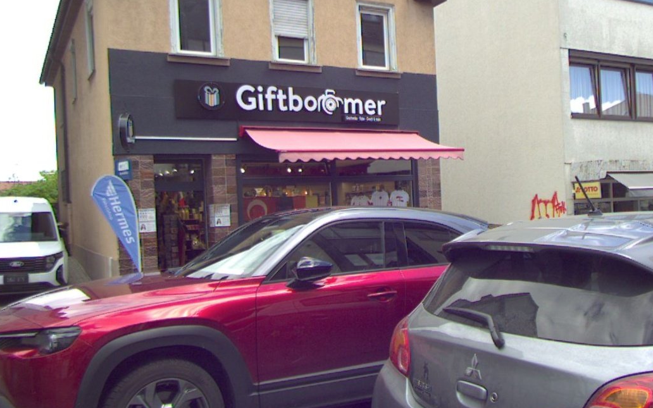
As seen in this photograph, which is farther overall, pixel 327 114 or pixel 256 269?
pixel 327 114

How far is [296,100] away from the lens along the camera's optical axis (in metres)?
12.8

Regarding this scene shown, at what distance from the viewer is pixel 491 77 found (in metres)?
19.0

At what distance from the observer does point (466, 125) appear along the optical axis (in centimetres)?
2025

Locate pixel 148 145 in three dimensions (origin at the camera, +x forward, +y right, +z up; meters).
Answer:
(11.59, -3.23, 1.02)

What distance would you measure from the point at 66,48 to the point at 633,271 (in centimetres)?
1697

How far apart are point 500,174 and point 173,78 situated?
1093cm

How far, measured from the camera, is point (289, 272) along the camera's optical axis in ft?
13.0

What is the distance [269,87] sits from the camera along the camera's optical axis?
12774 mm

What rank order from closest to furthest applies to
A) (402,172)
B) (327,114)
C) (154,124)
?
1. (154,124)
2. (327,114)
3. (402,172)

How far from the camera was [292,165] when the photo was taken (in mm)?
16111

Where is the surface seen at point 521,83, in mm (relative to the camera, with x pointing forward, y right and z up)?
(17915, 5686, 3393)

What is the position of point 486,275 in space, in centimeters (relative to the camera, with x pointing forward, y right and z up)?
(259, 67, -29)

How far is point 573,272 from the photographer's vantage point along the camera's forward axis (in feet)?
7.28

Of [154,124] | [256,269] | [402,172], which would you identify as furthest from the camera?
[402,172]

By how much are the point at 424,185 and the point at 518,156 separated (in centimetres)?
510

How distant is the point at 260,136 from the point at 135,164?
2.32 m

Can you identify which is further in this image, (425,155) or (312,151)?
(425,155)

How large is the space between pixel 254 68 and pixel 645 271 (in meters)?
11.2

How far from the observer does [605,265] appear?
211 centimetres

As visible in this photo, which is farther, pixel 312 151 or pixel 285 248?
pixel 312 151

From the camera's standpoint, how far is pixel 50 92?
22.1 metres

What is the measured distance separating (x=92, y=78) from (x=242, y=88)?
9.96 feet
